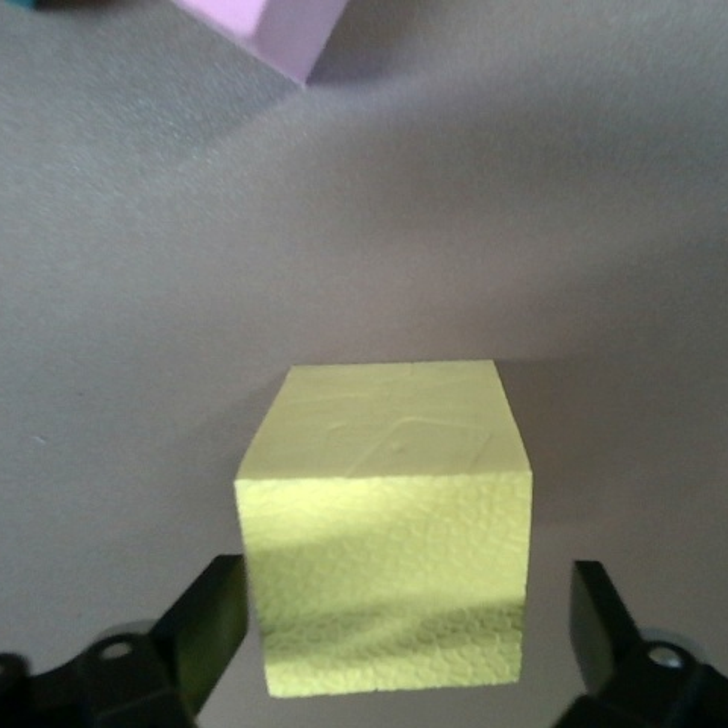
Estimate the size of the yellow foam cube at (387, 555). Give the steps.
Physical span ≈ 8.4 cm
Edges: (376, 364), (396, 689)
Apparent span = √((396 − 376)² + (689 − 364)²) = 326 px
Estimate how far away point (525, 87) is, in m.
0.151
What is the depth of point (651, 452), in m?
0.193
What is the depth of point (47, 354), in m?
0.165
